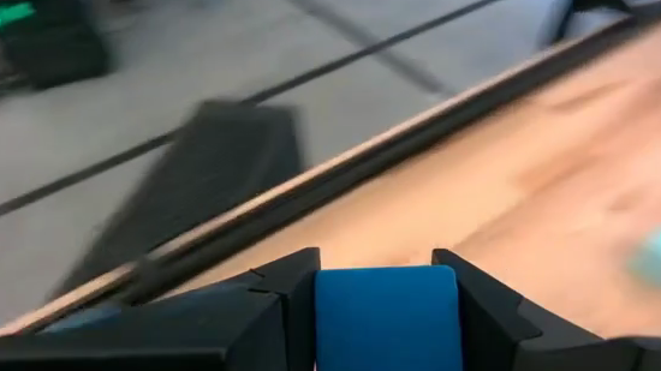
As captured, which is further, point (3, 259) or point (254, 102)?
point (254, 102)

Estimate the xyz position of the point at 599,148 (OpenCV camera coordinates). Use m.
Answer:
(0.247, -0.034, 0.353)

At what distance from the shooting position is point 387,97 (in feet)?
5.708

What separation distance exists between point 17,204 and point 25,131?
1.665 ft

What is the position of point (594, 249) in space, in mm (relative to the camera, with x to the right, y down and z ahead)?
(200, 48, 287)

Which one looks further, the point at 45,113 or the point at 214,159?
the point at 45,113

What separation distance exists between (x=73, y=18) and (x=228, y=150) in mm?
1891

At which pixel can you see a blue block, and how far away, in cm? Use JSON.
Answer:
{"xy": [387, 340], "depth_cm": 7.5}

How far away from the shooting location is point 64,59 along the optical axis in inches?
83.61

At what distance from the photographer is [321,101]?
1773 mm

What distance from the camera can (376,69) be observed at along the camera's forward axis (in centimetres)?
190.4

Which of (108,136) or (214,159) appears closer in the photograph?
(214,159)

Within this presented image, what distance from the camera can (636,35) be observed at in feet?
1.516

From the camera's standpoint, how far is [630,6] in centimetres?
47.0

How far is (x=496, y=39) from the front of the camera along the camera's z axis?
6.523 feet

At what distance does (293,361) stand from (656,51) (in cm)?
56.5

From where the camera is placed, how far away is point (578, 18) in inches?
20.00

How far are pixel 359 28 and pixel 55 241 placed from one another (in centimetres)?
176.6
